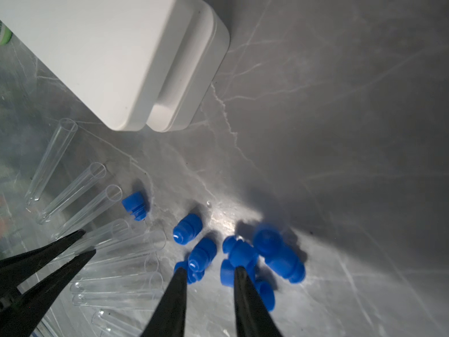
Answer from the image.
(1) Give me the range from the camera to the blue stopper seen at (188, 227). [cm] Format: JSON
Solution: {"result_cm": 13}
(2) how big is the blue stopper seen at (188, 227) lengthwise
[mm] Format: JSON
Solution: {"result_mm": 22}
